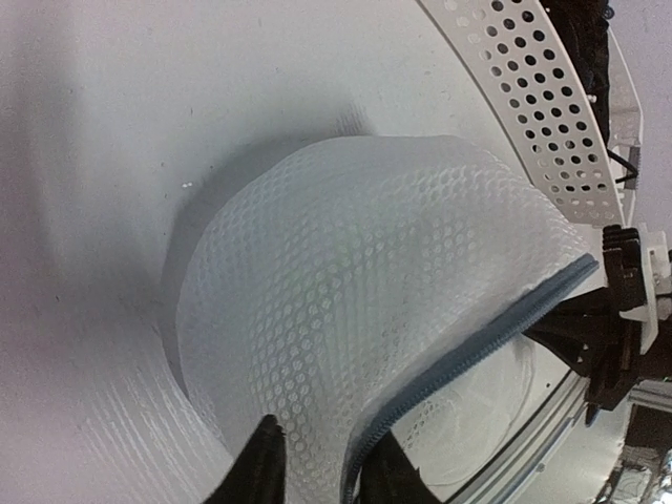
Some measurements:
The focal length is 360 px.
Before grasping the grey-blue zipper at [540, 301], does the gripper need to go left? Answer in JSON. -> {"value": false}
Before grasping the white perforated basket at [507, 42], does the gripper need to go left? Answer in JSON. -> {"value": false}
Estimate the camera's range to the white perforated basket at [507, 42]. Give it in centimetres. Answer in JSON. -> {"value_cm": 19.8}
